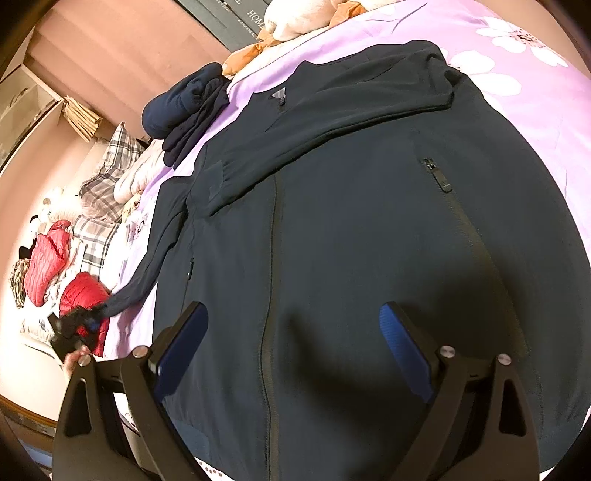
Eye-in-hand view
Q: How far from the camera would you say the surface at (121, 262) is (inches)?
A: 23.4 in
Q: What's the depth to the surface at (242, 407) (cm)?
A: 15.6 cm
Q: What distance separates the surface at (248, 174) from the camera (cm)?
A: 28.9 cm
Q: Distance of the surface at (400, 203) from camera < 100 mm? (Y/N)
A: N
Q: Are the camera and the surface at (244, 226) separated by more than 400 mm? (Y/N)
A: N
